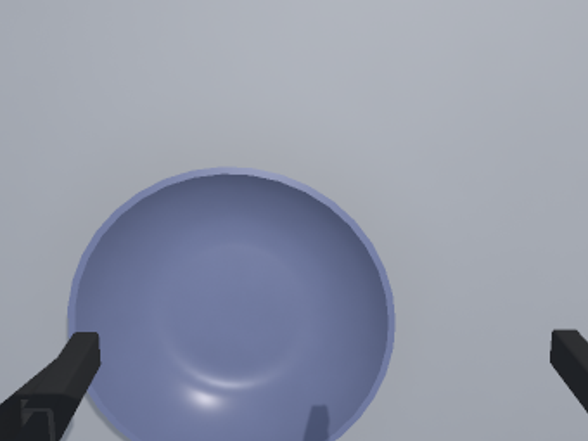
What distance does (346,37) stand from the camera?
328 mm

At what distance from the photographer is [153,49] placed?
1.078 ft

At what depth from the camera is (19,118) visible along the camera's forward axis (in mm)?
335

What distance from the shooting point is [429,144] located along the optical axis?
13.36 inches

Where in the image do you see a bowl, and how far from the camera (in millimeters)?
(234,319), 354 millimeters

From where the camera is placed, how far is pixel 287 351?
359 mm

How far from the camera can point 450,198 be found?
1.133ft
